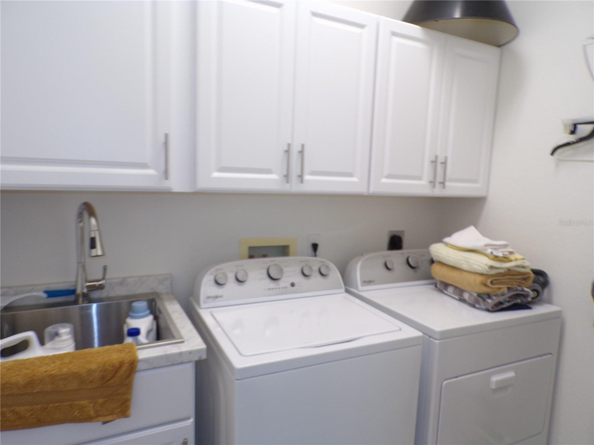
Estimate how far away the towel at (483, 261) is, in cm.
194.1
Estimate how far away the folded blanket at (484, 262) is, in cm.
194.1
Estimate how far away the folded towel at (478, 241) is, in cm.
190.2
